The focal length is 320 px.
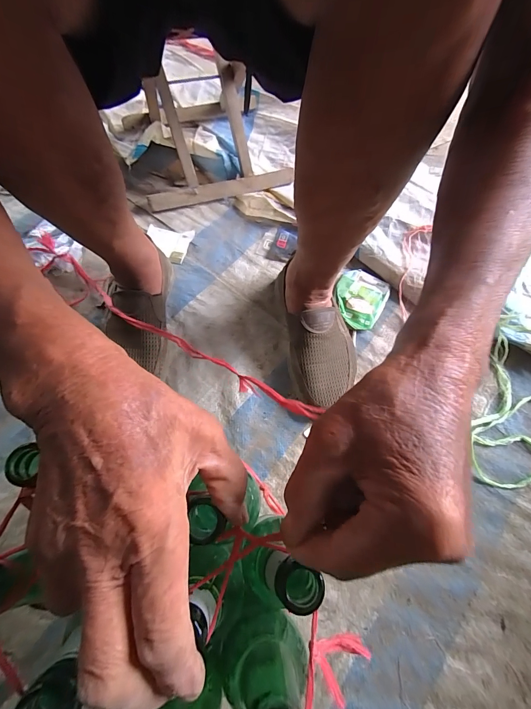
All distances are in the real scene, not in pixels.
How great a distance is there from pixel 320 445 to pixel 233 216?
1.969 ft

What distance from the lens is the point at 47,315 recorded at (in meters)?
0.18

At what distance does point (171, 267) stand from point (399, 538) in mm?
546

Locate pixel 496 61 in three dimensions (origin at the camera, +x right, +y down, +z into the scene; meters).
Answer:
(0.163, -0.206, 0.224)

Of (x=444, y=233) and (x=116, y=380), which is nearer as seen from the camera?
(x=116, y=380)

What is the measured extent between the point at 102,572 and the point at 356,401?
137 millimetres

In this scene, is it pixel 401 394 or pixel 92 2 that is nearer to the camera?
pixel 401 394

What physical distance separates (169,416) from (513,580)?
1.719 feet

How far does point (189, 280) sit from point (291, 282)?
21.4cm

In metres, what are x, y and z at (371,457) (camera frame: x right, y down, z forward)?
(0.049, 0.048, 0.148)

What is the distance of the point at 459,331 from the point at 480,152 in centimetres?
14.0

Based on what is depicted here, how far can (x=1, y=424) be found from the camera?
0.45 meters

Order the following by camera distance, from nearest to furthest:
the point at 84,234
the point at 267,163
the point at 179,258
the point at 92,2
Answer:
the point at 92,2, the point at 84,234, the point at 179,258, the point at 267,163

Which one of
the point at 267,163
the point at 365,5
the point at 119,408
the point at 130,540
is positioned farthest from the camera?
the point at 267,163

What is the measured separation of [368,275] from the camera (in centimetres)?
59.1

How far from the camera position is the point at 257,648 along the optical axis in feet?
0.81

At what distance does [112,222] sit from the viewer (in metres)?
0.37

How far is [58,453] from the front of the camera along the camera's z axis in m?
0.16

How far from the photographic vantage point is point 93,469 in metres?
0.15

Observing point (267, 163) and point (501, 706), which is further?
point (267, 163)

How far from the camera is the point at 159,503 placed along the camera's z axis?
0.14 m

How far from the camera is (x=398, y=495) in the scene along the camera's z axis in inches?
5.26

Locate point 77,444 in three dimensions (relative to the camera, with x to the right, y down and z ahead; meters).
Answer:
(-0.091, 0.043, 0.154)
